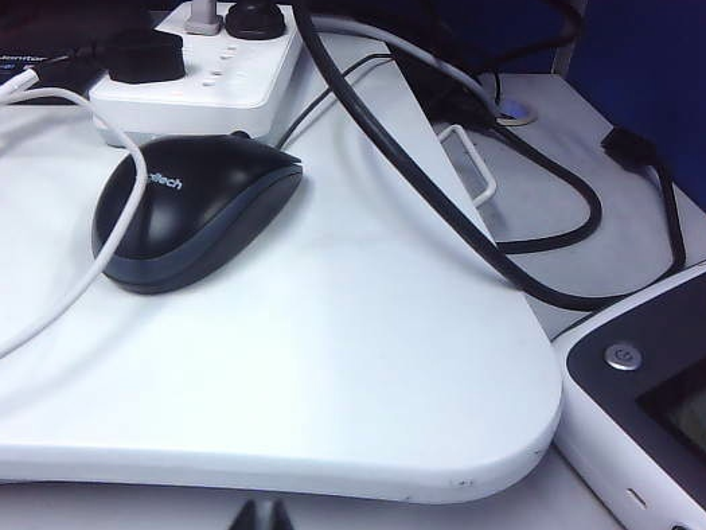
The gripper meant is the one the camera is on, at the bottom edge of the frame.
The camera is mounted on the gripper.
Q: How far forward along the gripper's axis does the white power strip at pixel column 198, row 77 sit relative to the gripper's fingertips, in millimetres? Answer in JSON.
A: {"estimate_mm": 283}
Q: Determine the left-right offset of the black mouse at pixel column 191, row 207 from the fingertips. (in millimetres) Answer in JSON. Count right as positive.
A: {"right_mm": -44}
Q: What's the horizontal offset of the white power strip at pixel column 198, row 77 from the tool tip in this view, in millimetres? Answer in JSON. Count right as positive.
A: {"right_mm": -65}
